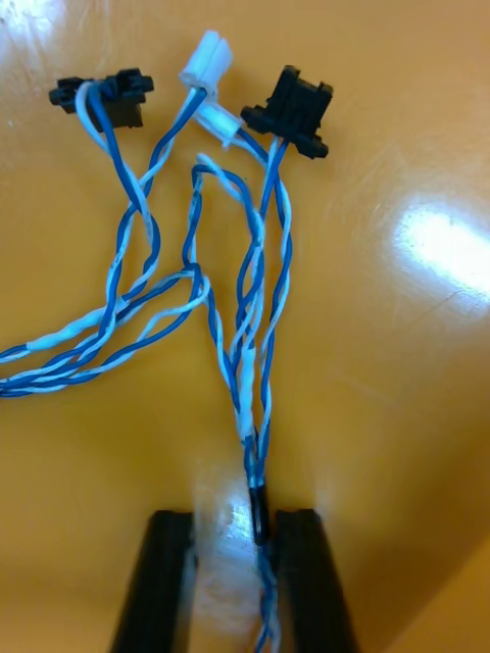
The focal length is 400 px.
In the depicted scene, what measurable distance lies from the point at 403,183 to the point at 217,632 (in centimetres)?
12.7

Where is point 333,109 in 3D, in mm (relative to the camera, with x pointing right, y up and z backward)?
(18, 40, -73)

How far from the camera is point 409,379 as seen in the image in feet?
0.301

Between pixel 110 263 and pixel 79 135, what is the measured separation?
24 millimetres

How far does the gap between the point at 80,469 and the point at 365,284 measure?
7.7 cm

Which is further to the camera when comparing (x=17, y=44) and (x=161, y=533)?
(x=161, y=533)

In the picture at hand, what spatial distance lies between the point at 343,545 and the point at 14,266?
4.10 inches

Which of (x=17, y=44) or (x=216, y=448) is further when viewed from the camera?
(x=216, y=448)

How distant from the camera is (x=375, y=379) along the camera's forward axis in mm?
91

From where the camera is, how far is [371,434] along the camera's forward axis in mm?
96

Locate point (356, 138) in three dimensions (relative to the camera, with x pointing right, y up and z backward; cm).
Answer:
(2.3, 3.5, -7.5)

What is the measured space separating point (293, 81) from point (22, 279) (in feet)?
0.201

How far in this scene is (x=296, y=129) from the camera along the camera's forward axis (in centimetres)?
6.6

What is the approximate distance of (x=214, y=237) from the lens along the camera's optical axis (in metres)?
0.079

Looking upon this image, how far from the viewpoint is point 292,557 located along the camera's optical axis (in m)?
0.087

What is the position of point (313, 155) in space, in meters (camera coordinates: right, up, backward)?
(0.014, 0.030, -0.070)

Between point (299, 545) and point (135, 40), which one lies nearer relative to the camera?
point (135, 40)

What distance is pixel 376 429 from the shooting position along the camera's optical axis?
95 millimetres

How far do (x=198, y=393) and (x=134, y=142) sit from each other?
5.2 centimetres

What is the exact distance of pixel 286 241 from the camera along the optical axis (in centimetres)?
7.9

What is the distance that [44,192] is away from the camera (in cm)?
7.5
